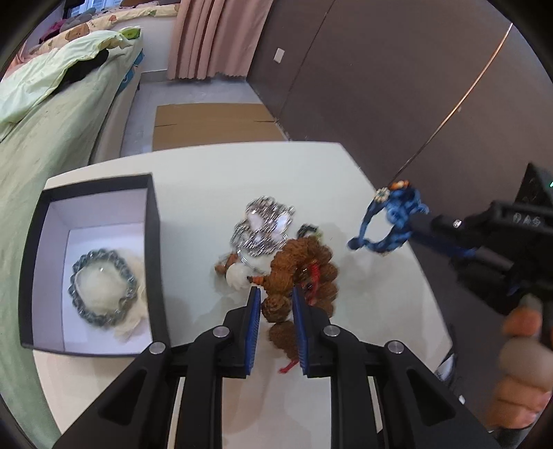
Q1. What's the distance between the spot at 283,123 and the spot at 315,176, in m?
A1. about 0.981 m

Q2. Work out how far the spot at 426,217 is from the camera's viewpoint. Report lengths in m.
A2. about 0.132 m

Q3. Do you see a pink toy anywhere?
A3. no

